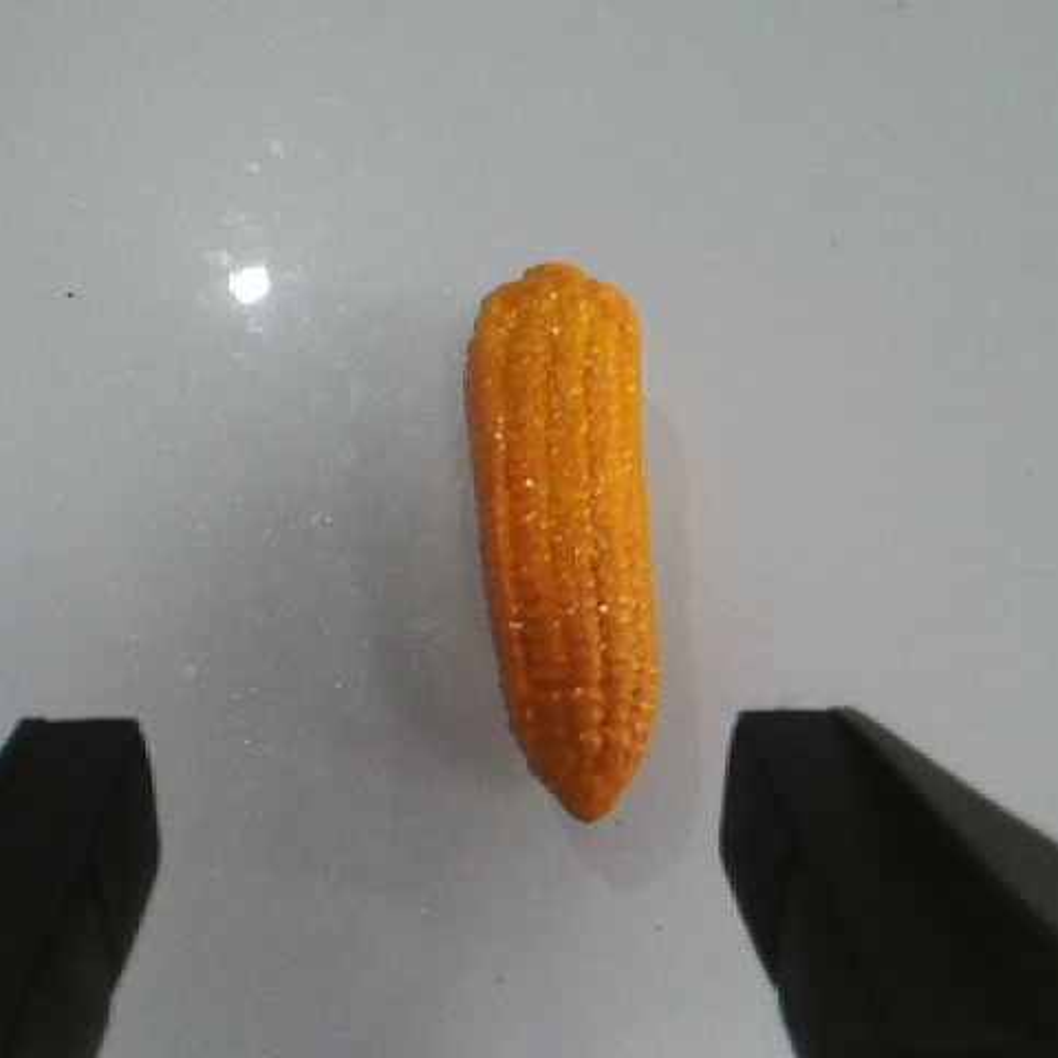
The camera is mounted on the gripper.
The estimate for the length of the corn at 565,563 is 0.14 m.
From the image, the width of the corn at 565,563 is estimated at 0.04 m.
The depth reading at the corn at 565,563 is 0.26 m.
